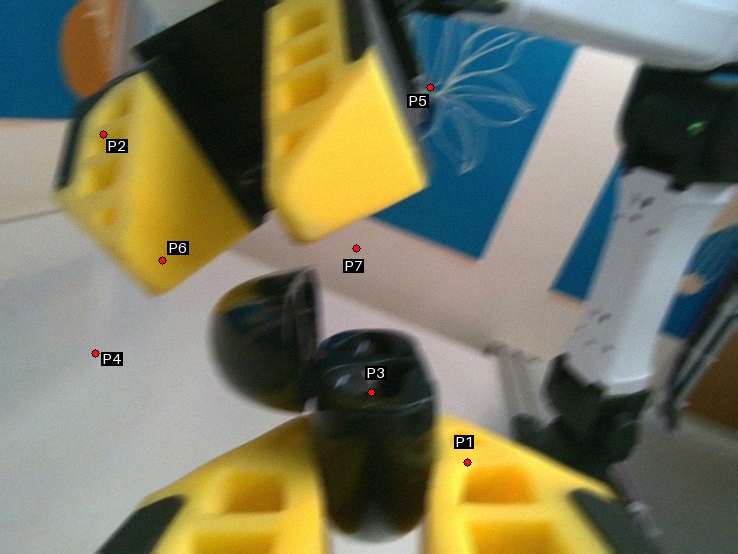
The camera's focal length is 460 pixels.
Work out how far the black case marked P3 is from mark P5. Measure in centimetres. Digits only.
68.3

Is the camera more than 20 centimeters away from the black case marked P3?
no

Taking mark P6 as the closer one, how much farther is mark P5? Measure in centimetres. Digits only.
57.1

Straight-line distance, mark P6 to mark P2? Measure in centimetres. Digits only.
3.9

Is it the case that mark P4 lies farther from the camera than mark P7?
no

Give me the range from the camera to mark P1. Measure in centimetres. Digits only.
7.1

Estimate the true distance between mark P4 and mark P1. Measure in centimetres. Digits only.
46.6

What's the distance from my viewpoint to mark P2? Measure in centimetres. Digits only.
11.6

